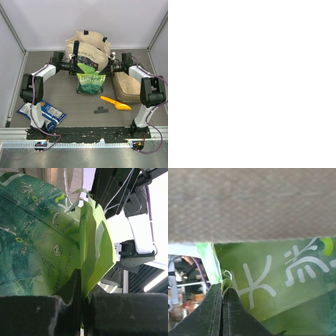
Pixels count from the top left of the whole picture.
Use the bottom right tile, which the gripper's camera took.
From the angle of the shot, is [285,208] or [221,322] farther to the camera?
[221,322]

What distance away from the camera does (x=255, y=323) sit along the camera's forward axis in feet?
0.286

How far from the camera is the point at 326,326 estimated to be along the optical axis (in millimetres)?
140

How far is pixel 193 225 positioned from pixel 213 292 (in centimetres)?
7.3

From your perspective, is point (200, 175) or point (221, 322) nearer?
point (200, 175)

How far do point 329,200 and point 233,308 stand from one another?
0.199 feet

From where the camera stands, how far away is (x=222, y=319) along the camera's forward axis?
0.100 metres

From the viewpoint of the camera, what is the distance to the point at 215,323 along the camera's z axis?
89 millimetres

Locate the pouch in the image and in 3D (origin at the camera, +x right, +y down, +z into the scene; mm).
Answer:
[293,287], at (20, 18, 131)

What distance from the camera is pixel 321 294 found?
134mm

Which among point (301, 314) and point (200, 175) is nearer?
point (200, 175)

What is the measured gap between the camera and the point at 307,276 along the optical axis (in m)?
0.132

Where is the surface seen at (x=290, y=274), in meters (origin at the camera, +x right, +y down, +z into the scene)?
(0.019, 0.011, 0.131)

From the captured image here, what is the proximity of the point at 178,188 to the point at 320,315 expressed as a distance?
0.110 metres

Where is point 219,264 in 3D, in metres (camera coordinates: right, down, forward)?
(-0.017, 0.007, 0.132)

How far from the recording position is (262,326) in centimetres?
8.6

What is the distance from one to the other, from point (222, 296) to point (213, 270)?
0.024 m

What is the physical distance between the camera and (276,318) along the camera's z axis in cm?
13.0
